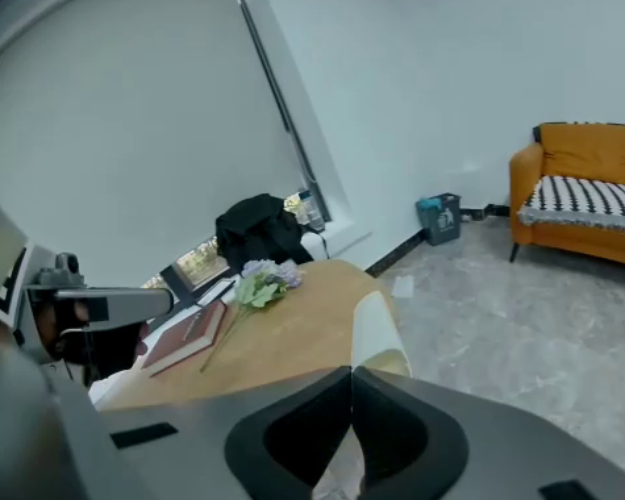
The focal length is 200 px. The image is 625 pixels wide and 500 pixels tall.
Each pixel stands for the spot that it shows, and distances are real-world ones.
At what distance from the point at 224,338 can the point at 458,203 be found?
4.480 ft

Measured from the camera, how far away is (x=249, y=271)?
467mm

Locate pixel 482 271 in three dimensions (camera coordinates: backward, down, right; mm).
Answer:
(-758, 89, 837)

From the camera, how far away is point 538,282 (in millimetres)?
509

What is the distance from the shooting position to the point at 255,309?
0.474 meters

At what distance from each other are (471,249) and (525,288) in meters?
0.455

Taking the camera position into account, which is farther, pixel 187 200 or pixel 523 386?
pixel 187 200

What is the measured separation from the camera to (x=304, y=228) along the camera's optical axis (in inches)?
36.93

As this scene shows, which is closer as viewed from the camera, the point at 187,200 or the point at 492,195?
the point at 187,200

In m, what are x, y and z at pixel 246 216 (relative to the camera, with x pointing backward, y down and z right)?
(-0.924, -0.155, -0.303)

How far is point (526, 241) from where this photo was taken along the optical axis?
0.560 metres

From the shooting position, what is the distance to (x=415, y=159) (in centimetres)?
113.6

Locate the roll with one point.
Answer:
(378,328)

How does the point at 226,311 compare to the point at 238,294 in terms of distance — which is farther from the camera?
the point at 226,311

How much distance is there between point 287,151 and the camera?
1092 millimetres

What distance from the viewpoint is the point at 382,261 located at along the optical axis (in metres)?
1.155

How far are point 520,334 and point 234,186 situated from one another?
1.390m

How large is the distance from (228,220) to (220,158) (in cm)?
32.6
